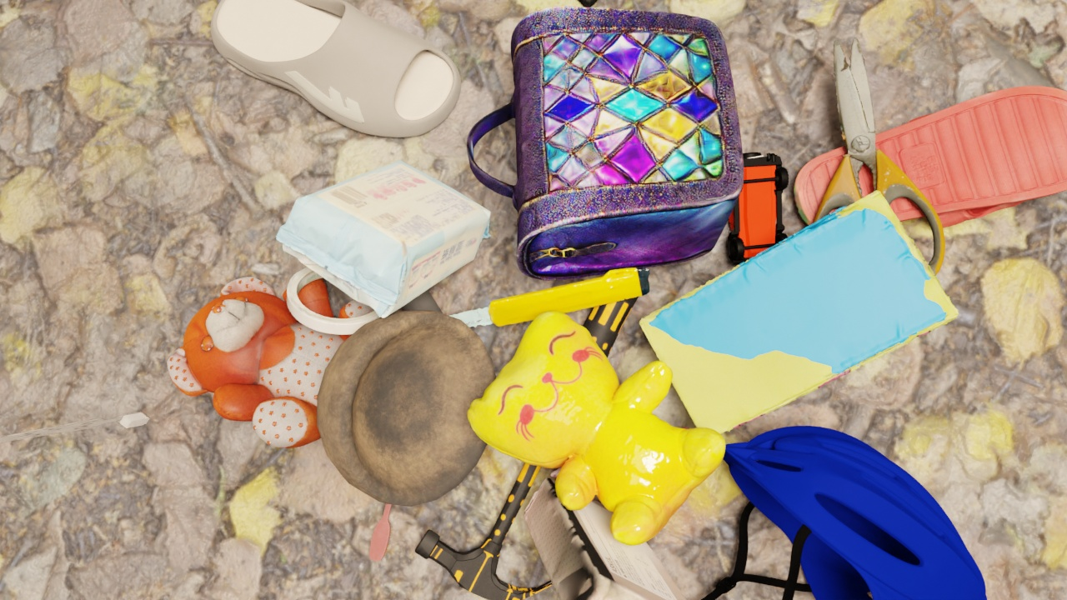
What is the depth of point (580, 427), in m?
0.575
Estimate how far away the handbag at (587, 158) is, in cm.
65.7
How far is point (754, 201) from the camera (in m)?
0.668
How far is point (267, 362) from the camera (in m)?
0.643
